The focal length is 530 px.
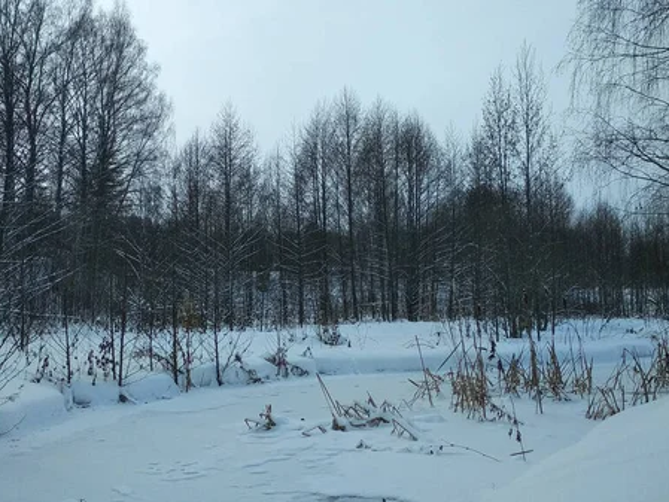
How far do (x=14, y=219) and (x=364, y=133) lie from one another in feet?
60.7

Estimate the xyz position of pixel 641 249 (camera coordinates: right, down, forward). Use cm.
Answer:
(1389, -7, 2441)

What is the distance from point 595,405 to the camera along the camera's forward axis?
534cm

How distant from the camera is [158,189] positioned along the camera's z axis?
20443 mm

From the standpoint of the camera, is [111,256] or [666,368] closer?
[666,368]

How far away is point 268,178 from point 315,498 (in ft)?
91.3

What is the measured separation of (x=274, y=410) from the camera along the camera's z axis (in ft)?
20.9

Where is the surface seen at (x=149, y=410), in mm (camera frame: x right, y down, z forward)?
(-2322, 2001, 6578)

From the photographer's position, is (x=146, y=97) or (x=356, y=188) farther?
(x=356, y=188)

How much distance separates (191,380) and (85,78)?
13585 millimetres

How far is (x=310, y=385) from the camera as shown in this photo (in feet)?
28.2

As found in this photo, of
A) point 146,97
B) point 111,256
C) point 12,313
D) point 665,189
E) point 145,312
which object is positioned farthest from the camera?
point 146,97

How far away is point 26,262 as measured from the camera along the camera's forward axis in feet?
21.2

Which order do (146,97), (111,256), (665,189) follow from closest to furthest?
(665,189) → (111,256) → (146,97)

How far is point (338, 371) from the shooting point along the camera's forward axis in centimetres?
998

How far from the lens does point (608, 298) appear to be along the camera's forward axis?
1002 inches

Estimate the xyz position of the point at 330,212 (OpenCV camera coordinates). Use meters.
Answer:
(-0.22, -1.83, 25.05)

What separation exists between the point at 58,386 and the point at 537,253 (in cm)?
1004

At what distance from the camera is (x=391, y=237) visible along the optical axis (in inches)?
840

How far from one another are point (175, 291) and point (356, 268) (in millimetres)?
17980

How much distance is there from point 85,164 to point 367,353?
42.3 ft

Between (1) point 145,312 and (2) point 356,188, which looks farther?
(2) point 356,188

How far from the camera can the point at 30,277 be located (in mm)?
7858
